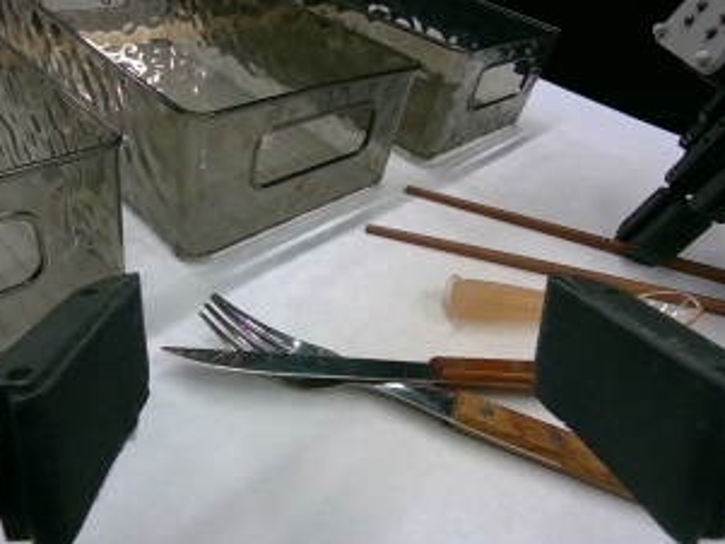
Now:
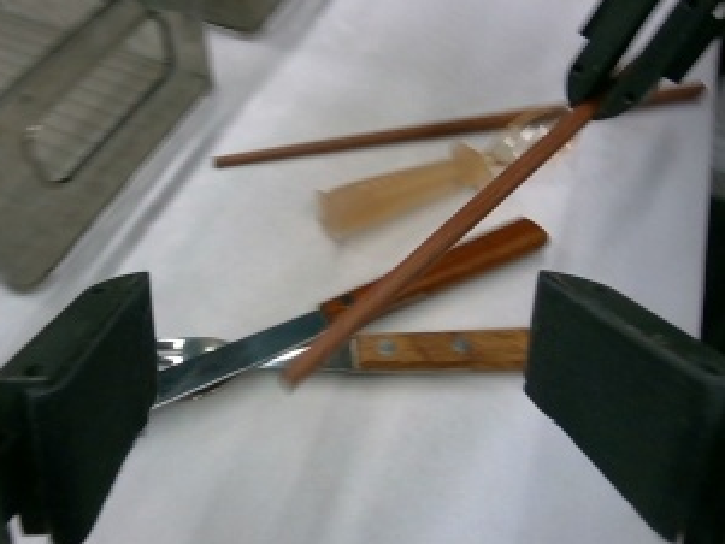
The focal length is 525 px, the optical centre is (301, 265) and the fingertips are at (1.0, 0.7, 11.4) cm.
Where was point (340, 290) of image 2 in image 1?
[452, 354]
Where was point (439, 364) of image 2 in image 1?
[531, 445]
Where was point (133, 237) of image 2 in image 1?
[283, 256]
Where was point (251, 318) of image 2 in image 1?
[364, 350]
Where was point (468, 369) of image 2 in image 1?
[558, 464]
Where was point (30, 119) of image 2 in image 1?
[268, 129]
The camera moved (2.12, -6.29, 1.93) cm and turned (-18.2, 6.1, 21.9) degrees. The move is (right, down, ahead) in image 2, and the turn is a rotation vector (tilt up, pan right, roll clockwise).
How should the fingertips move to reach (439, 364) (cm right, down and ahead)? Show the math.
Match in image 1: (531, 445)
Lens distortion: small
With the camera's turn undone = (531, 445) rotated by (18.2, -6.1, -21.9) degrees = (478, 192)
Parallax in y = 192 - 364 = -172 px
Pixels from centre = 192 - 265 = -73 px
Depth = (focal length × move down - pixels from centre × move ahead) / parallax = (525 × (-6.29) - (-73) × 1.93) / (-172) = (-3302.25 - (-140.89)) / (-172) = -3161.36 / (-172) = 18.4 cm
Right of the camera = (x - centre x) × depth / focal length = (439 - 301) × 18.4 / 525 = 4.8 cm
Down from the camera = (y - centre y) × depth / focal length = (364 - 265) × 18.4 / 525 = 3.5 cm
Offset = (right, down, depth) - fingertips = (4.8, 3.5, 18.4) - (1.0, 0.7, 11.4) = (3.8, 2.8, 7.0) cm
Would closing now pinch that exact spot? no
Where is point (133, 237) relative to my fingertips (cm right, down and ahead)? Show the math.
Match in image 1: (283, 256)
Lens distortion: small
With the camera's turn undone = (283, 256) rotated by (18.2, -6.1, -21.9) degrees = (190, 105)
Parallax in y = 105 - 237 = -132 px
Pixels from centre = 105 - 265 = -160 px
Depth = (focal length × move down - pixels from centre × move ahead) / parallax = (525 × (-6.29) - (-160) × 1.93) / (-132) = (-3302.25 - (-308.8)) / (-132) = -2993.45 / (-132) = 22.7 cm
Right of the camera = (x - centre x) × depth / focal length = (133 - 301) × 22.7 / 525 = -7.3 cm
Down from the camera = (y - centre y) × depth / focal length = (237 - 265) × 22.7 / 525 = -1.2 cm
Offset = (right, down, depth) - fingertips = (-7.3, -1.2, 22.7) - (1.0, 0.7, 11.4) = (-8.3, -1.9, 11.3) cm
Would closing now pinch that exact spot? no
